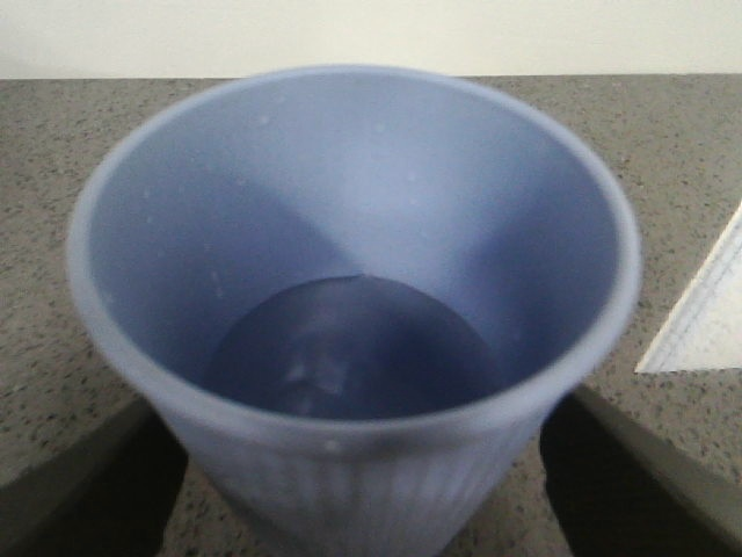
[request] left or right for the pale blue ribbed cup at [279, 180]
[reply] It's left for the pale blue ribbed cup at [279, 180].
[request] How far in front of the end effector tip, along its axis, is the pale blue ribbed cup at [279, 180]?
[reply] 0.6 in along the approach axis.
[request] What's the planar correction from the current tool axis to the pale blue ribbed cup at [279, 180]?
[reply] The sideways and vertical offset from the gripper's axis to the pale blue ribbed cup at [279, 180] is 0.8 in left and 1.8 in up.
